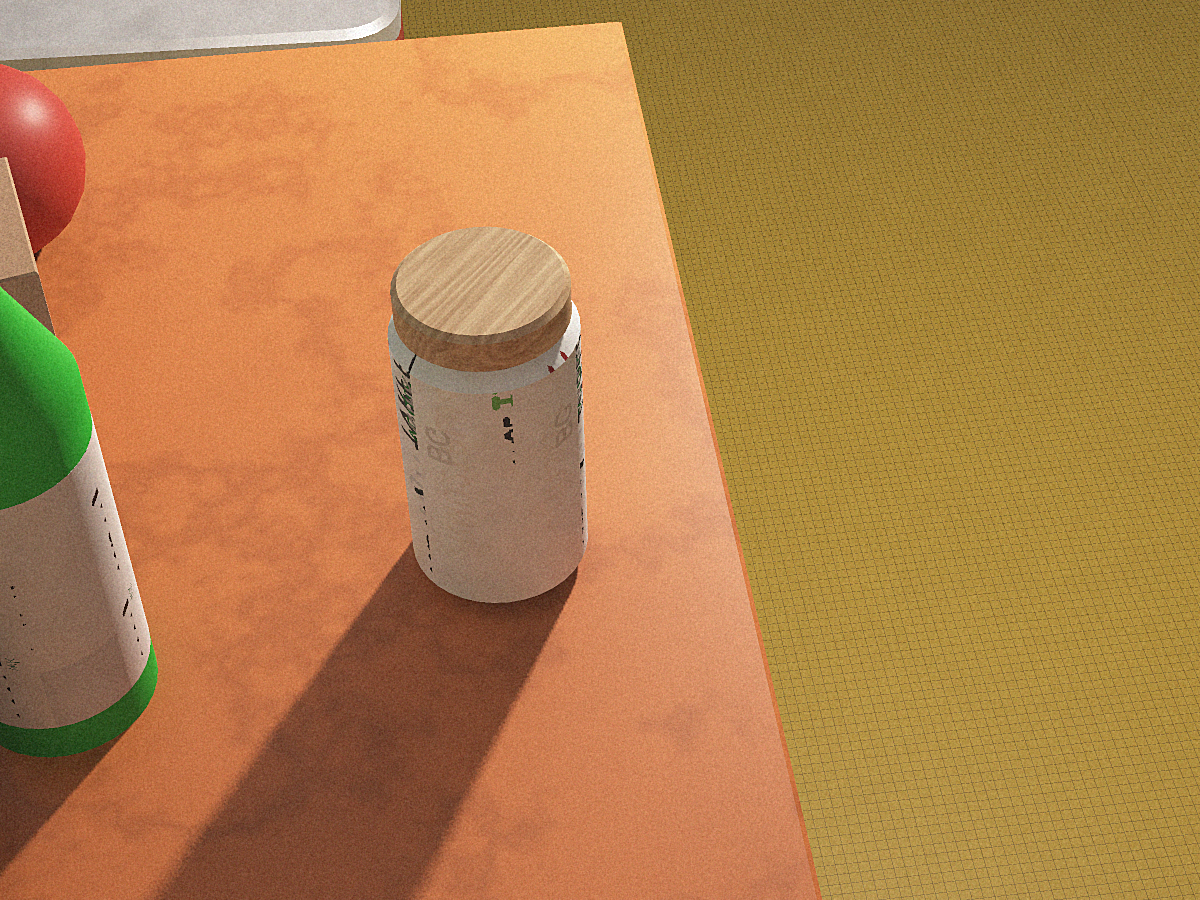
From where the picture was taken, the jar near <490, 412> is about 63.9 cm away.
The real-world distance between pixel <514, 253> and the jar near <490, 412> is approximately 5.2 cm.
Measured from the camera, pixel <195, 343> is 80.8 cm away.
